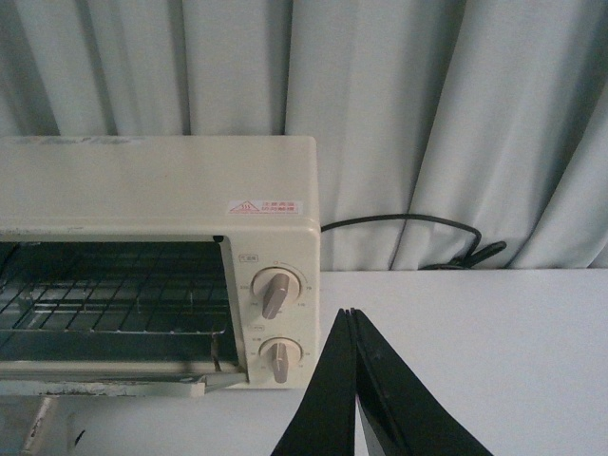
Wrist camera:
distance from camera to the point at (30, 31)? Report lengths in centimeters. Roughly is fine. 36 centimeters
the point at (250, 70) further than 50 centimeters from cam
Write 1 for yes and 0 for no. 0
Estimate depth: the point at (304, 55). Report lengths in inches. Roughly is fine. 15 inches
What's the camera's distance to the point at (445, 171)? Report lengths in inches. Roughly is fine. 17 inches
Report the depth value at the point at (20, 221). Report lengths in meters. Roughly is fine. 0.26 meters
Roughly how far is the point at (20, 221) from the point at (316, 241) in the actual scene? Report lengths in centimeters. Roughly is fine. 21 centimeters
